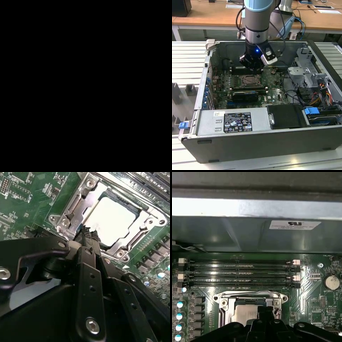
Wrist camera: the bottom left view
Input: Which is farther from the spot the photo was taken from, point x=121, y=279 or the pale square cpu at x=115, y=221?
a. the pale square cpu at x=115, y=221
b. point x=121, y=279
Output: a
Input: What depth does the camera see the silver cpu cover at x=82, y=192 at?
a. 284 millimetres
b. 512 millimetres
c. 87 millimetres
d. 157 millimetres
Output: d
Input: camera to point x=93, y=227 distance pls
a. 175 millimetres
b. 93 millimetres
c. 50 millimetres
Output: a
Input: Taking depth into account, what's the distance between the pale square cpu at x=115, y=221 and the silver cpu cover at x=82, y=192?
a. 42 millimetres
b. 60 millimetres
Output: a
